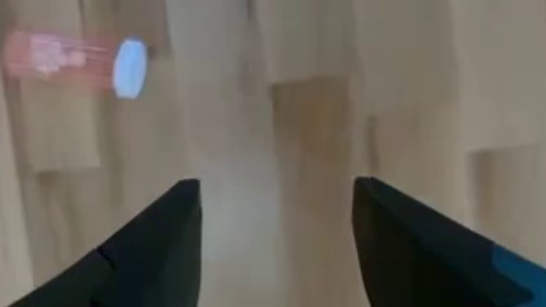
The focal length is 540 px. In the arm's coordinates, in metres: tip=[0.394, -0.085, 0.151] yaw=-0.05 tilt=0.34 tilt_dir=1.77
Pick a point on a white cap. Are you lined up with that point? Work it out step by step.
White cap: pixel (132, 55)
Spot straight below the gripper: (284, 134)
Error right in the picture ≈ -0.070 m
Error up in the picture ≈ 0.038 m
Picture right, in the arm's axes = (cos(yaw), sin(yaw)) = (cos(-0.05), sin(-0.05)) = (0.999, -0.050)
Picture up, in the arm's axes = (-sin(yaw), cos(yaw)) = (0.050, 0.999)
Move = error right × picture right + error up × picture up = -0.070 × (0.999, -0.050) + 0.038 × (0.050, 0.999) = (-0.068, 0.041) m
New position = tip + move = (0.394, -0.085) + (-0.068, 0.041) = (0.326, -0.044) m
Length of the move = √((-0.068)² + 0.041²) = 0.079 m
Lined up (within 0.02 m)? 0.079 ≥ 0.02, so no
